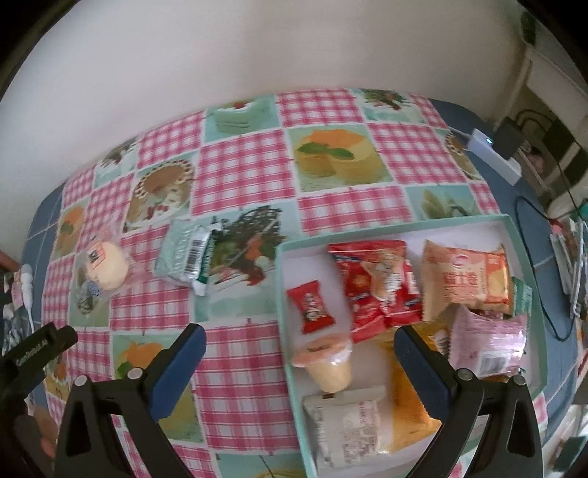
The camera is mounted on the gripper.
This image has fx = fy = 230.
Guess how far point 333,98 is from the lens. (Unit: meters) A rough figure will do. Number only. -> 0.29
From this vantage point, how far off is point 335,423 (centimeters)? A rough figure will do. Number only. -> 14
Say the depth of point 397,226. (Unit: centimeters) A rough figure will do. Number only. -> 19
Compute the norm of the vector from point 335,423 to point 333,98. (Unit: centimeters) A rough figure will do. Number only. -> 42
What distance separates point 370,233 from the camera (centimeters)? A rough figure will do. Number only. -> 19
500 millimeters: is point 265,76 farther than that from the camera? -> no
